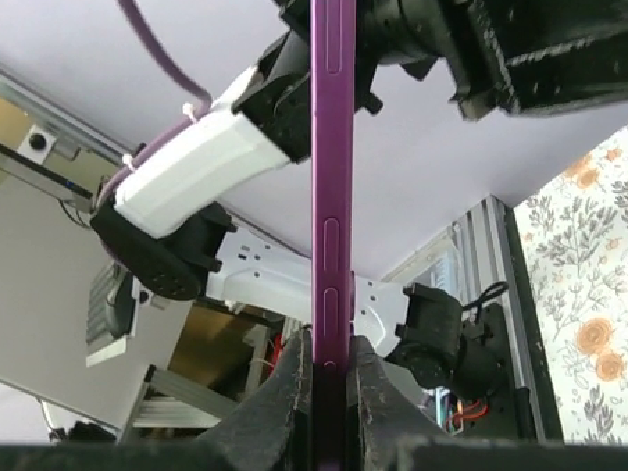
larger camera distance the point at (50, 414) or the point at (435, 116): the point at (50, 414)
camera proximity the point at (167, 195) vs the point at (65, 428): the point at (167, 195)
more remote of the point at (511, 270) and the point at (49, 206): the point at (49, 206)
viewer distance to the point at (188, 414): 2.5m
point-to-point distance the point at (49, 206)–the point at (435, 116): 2.1m
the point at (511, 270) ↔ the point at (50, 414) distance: 2.9m
